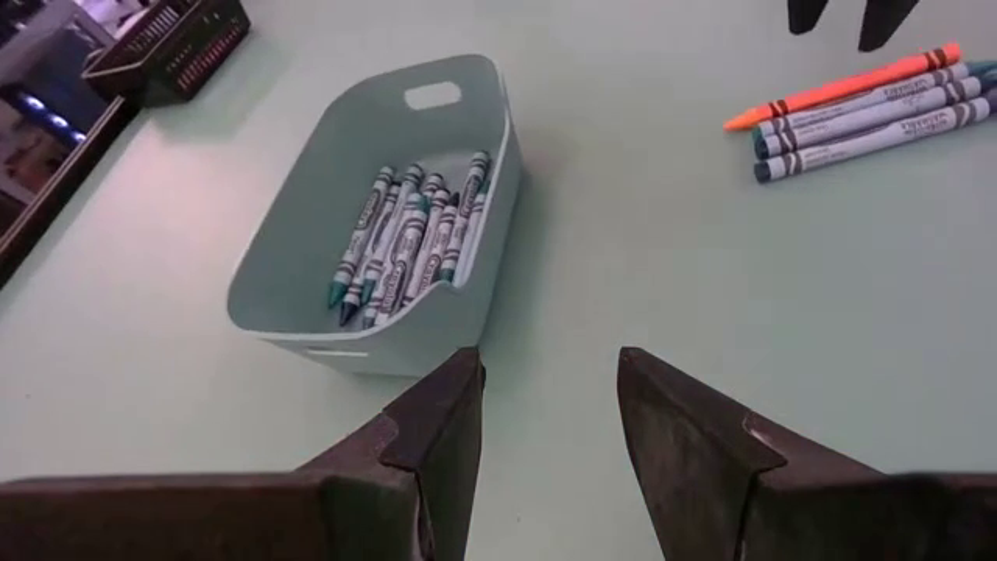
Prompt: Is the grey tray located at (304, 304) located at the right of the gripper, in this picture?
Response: no

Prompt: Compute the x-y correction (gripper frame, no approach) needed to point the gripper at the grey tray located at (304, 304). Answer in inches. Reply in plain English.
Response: The in-plane displacement from the gripper axis to the grey tray located at (304, 304) amounts to 4.2in left and 1.4in down.

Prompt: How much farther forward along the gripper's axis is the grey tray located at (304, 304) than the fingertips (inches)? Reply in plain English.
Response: Along the tool axis, the grey tray located at (304, 304) sits beyond the tool tip by 5.0in.

